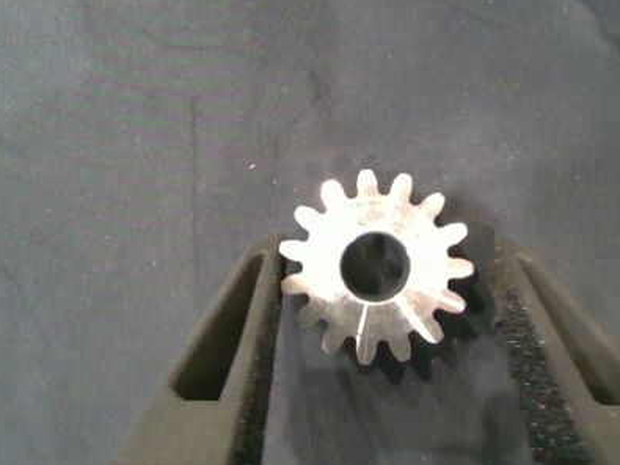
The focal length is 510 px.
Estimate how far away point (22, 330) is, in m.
0.14
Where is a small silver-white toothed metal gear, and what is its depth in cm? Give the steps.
Pixel: (372, 319)
Opposite edges: (368, 169), (383, 340)
Span in pixels = √((383 − 368)² + (340 − 169)²) = 172 px
Actual span ≈ 3.8 cm
Depth = focal length × actual span / span in pixels = 510 × 3.8 / 172 = 11.3 cm
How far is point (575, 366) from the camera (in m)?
0.08
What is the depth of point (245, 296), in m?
0.10
